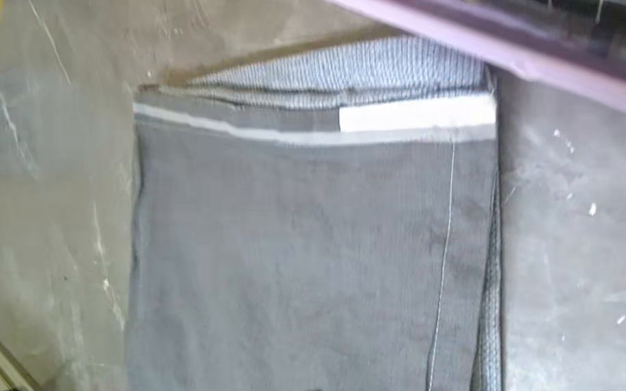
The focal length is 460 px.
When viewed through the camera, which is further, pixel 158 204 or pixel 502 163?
pixel 158 204

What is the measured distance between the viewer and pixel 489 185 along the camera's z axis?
20.0 centimetres

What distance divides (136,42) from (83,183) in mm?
128

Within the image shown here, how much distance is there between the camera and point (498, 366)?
21.0cm

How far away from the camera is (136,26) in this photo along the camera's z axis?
1.378 ft

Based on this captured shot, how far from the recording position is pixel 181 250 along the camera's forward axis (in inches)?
14.31

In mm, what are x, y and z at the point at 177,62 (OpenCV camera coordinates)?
(-94, -94, 381)

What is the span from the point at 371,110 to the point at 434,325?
4.19 inches

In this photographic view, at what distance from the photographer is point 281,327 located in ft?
0.937

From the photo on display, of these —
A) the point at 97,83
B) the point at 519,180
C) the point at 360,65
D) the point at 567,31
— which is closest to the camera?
the point at 567,31

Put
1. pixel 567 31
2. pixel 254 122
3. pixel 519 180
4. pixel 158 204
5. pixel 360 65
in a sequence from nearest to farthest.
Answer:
pixel 567 31, pixel 519 180, pixel 360 65, pixel 254 122, pixel 158 204

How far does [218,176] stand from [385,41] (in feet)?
0.448

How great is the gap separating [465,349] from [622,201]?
0.097m

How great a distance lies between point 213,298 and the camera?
33.5 centimetres

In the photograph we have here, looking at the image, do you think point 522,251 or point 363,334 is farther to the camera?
point 363,334

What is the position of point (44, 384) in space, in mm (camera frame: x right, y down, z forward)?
(-225, 154, 514)

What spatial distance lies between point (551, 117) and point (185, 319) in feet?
0.902

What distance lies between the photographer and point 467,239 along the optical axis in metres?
0.208

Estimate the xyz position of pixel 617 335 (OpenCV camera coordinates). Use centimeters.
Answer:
(12.8, 5.7, 17.3)

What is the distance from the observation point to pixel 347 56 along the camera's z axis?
0.248m

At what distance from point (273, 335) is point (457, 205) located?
13.7 cm

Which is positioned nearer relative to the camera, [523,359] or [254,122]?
[523,359]

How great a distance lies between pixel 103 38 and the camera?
1.494ft
